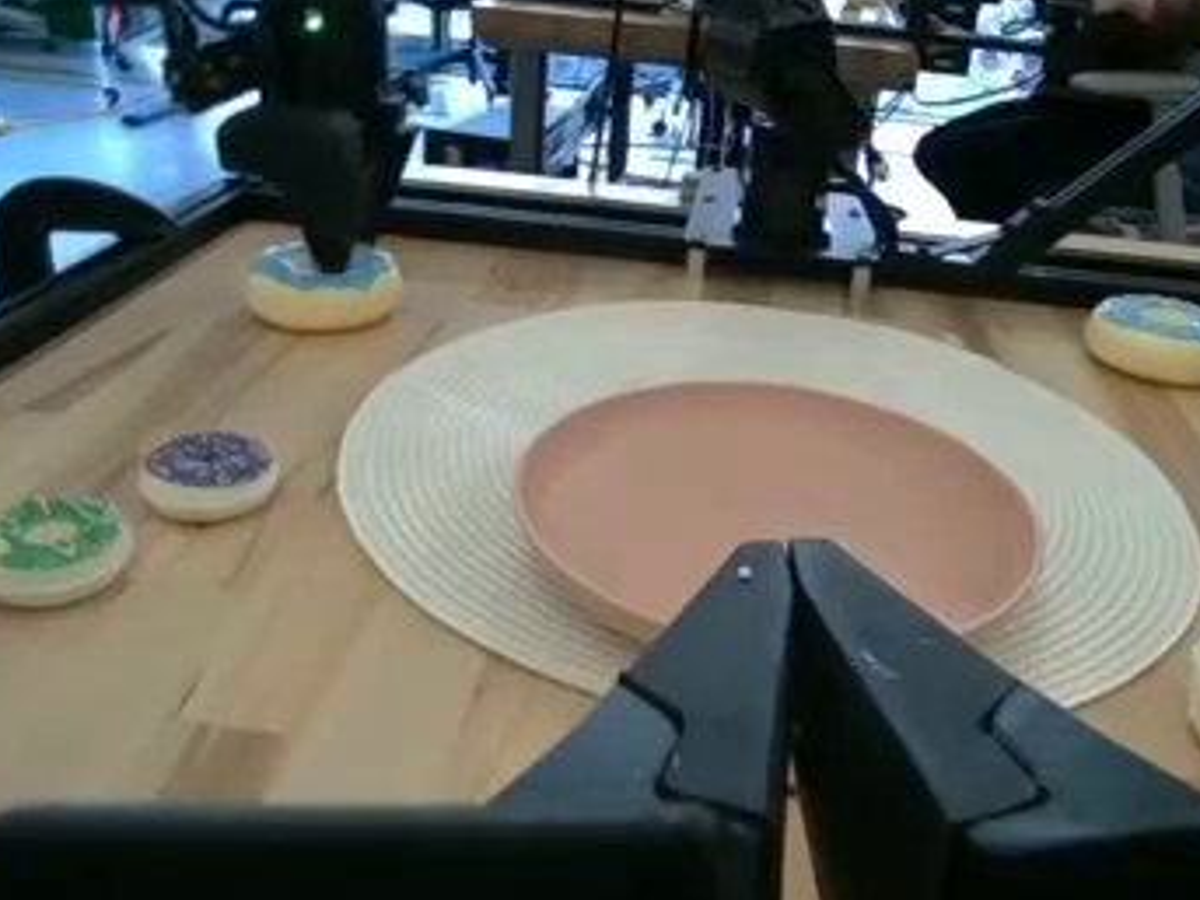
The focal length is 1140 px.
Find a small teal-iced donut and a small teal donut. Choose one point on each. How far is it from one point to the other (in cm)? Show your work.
Small teal-iced donut: at (306, 299), depth ≈ 58.9 cm
Small teal donut: at (1145, 313), depth ≈ 67.0 cm
Gap in the image plane ≈ 46.9 cm
Depth gap = 67.0 - 58.9 = 8.1 cm
Total distance = sqrt(gap in the image plane^2 + depth gap^2) = sqrt(46.9^2 + 8.1^2) = 47.6 cm
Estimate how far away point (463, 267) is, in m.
0.72
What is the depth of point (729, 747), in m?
0.07
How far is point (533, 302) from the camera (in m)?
0.67
